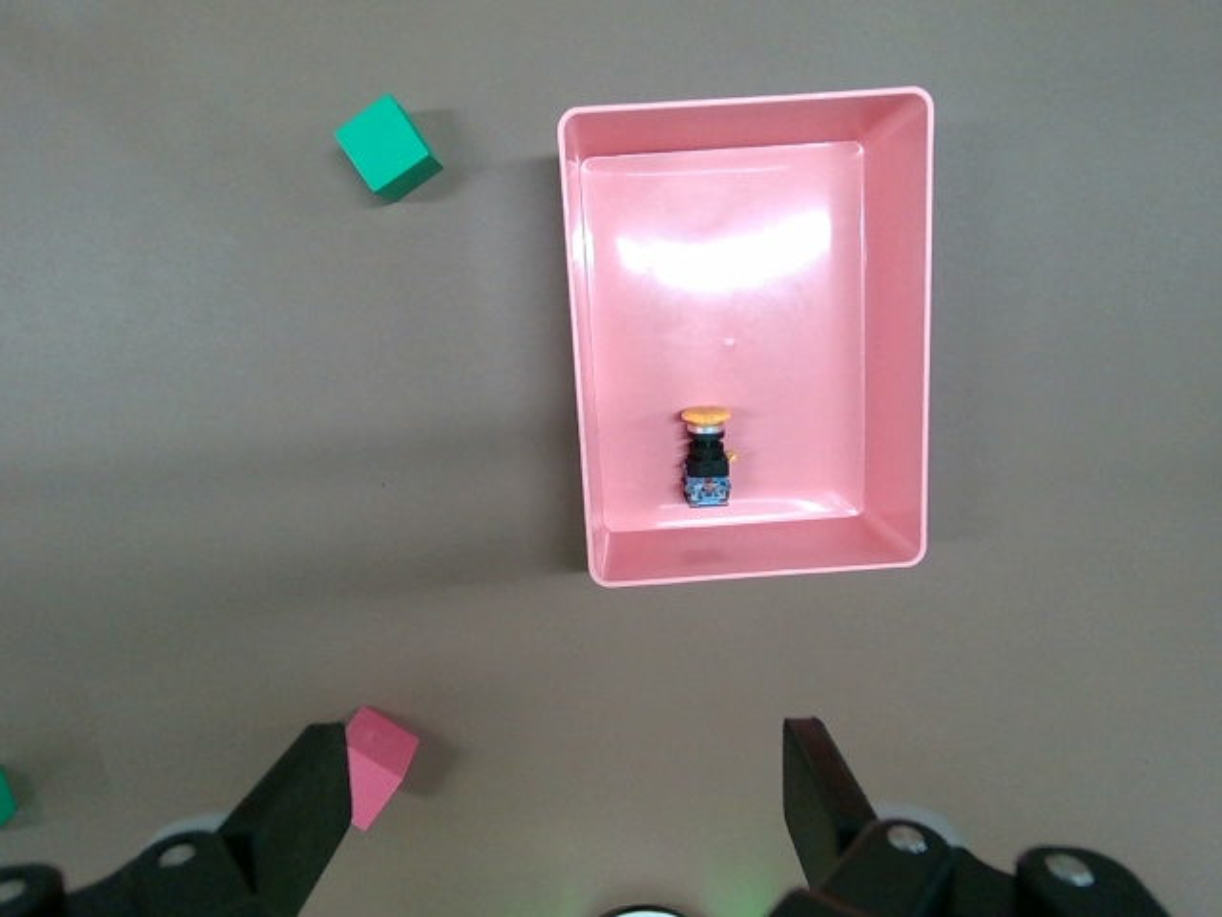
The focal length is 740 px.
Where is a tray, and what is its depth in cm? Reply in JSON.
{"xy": [898, 344], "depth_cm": 53.6}
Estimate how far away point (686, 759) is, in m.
0.662
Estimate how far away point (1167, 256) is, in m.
0.578
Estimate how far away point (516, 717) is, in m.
0.652
